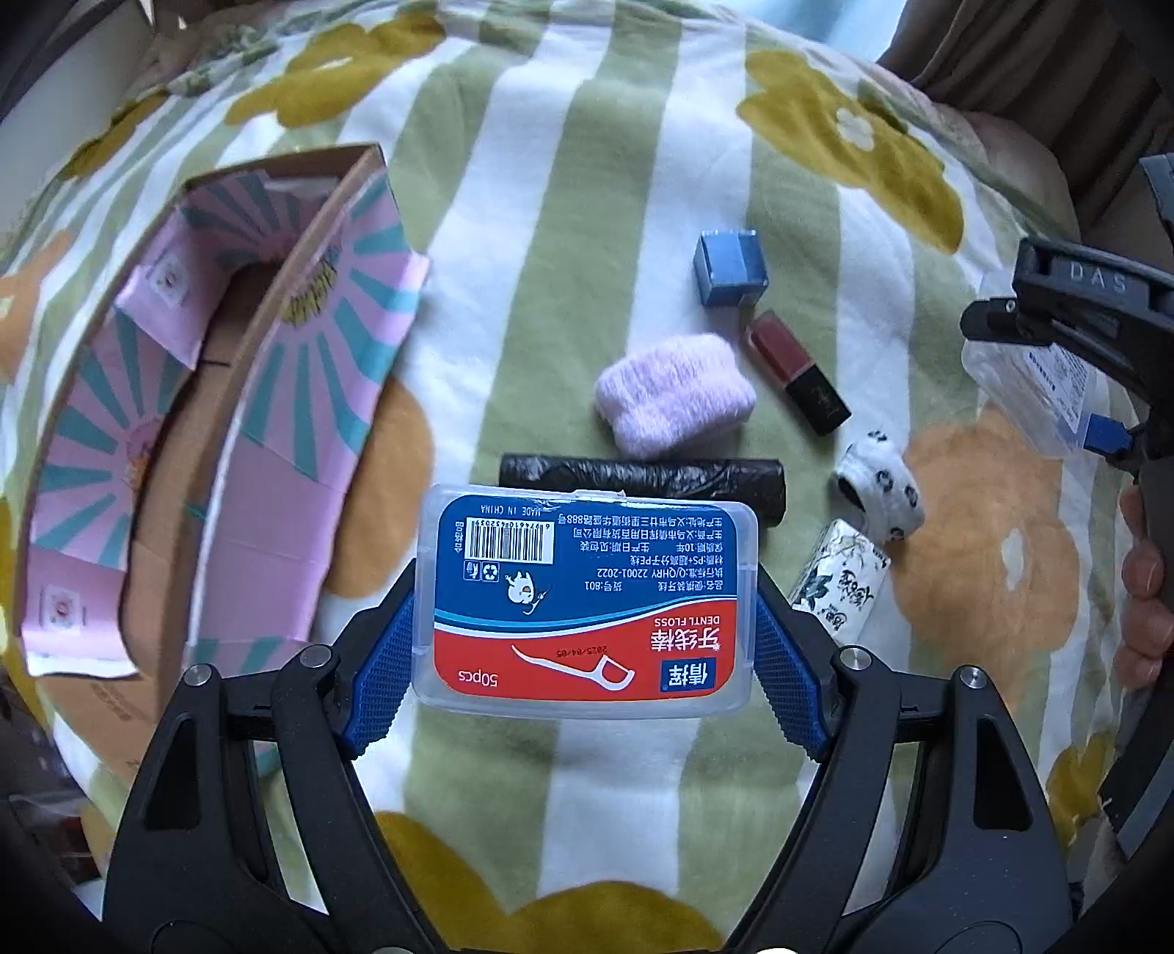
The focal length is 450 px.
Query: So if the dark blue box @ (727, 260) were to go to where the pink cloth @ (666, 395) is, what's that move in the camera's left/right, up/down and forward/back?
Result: left 44 mm, down 89 mm and back 11 mm
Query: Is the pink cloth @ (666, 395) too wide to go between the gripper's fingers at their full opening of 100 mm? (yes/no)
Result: no
